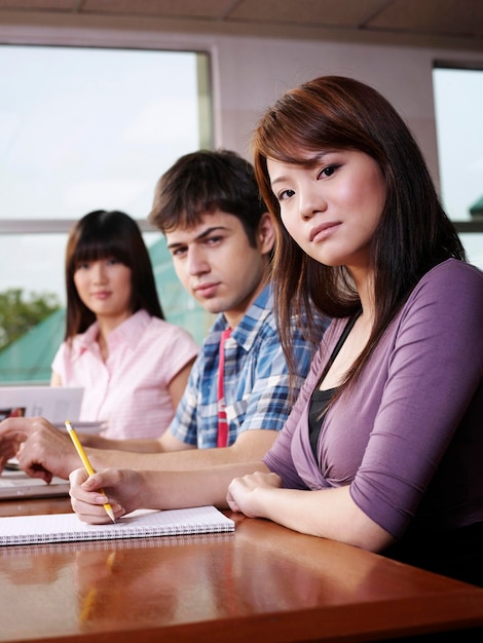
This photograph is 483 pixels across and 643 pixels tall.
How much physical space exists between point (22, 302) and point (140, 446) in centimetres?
221

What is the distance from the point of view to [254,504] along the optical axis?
3.77 feet

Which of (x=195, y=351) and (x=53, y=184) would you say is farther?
(x=53, y=184)

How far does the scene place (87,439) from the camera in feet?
6.31

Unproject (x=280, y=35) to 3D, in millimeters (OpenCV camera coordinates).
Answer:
(199, -1478, 4500)

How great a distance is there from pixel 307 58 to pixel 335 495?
152 inches

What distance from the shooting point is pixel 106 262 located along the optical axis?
294cm

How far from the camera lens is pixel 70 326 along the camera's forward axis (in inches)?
122

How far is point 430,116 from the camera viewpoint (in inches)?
184

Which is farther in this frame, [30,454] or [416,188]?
[30,454]

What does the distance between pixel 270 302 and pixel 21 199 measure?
257 centimetres

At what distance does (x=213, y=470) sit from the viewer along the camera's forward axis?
1318 millimetres

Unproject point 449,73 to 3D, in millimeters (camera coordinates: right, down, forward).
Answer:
(1162, -1386, 4867)

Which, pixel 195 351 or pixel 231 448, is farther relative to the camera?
pixel 195 351

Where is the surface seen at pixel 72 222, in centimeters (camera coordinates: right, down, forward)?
(-82, -48, 421)

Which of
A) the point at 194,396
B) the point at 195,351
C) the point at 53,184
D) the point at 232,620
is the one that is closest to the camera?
the point at 232,620

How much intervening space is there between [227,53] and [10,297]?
1.63m

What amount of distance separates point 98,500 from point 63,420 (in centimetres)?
104

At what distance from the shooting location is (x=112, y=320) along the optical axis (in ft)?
9.77

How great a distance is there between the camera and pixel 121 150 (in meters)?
4.34

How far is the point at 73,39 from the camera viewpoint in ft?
14.0

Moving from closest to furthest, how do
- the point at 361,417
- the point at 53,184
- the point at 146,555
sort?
the point at 146,555, the point at 361,417, the point at 53,184

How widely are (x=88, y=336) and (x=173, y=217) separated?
107cm
